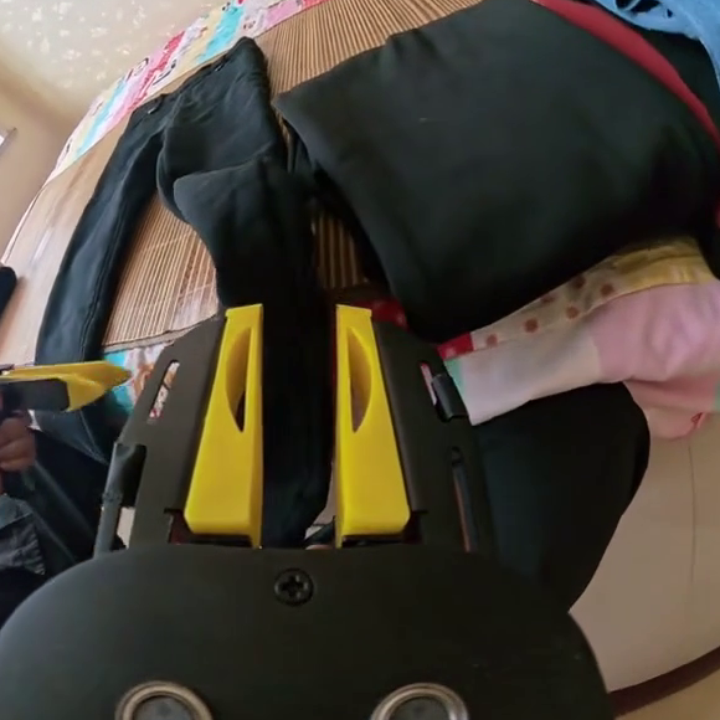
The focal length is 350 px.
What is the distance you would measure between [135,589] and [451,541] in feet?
0.185

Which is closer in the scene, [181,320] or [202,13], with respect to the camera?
[181,320]

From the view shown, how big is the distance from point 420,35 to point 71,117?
8.552 ft

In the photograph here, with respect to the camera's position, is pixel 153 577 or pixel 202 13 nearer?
pixel 153 577

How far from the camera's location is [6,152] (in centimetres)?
113.8

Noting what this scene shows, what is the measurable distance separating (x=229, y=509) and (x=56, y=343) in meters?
0.599

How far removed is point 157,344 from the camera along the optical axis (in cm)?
36.9

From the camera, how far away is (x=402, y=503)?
0.069 m

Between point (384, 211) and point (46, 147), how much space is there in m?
2.659

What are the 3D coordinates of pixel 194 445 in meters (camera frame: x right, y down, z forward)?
(-0.036, 0.020, 0.070)

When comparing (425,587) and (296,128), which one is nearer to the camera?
(425,587)

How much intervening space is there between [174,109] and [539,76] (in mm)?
796

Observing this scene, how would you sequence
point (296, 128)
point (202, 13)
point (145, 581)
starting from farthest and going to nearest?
point (202, 13)
point (296, 128)
point (145, 581)

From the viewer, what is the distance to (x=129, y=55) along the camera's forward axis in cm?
117.3

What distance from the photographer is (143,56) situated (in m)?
1.209

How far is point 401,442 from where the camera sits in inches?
3.12

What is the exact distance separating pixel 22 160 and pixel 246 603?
8.891ft

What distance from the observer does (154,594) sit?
0.135 feet

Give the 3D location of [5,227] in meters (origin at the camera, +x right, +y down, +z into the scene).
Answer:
(-2.057, -0.738, 1.227)

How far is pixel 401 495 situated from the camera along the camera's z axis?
2.75 inches

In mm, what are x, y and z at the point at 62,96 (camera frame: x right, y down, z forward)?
(-1847, -1692, 1247)

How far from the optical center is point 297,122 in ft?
0.973

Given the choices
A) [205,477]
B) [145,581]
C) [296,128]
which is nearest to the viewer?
[145,581]
